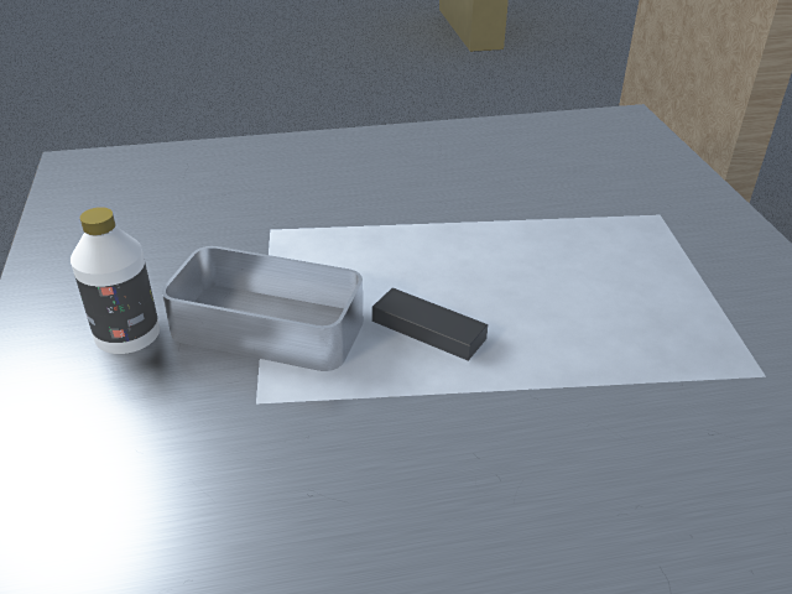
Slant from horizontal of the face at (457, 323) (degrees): 0
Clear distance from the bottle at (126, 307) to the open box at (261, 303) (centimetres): 1.2
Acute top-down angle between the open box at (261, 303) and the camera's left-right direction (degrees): 16
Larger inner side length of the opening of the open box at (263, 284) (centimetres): 18.6
